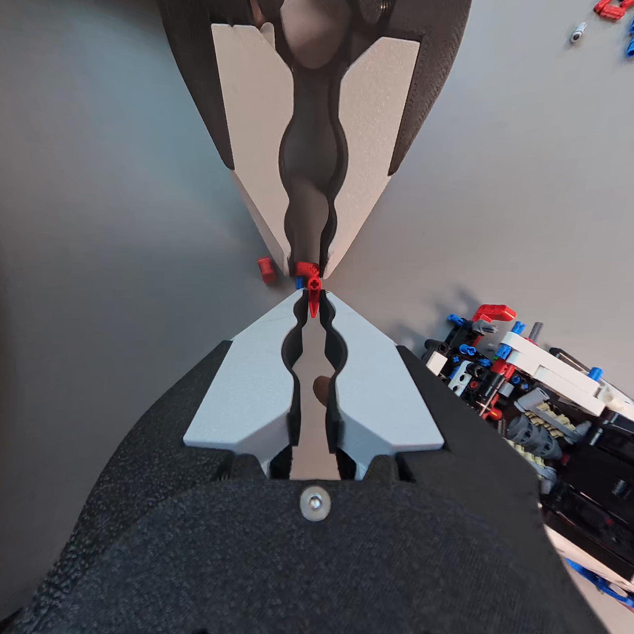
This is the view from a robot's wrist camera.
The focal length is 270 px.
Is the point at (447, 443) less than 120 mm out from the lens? Yes
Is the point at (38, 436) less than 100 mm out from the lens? No
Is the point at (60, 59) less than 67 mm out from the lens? No
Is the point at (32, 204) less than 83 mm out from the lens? No
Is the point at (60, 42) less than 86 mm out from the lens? No
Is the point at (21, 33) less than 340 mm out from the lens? Yes
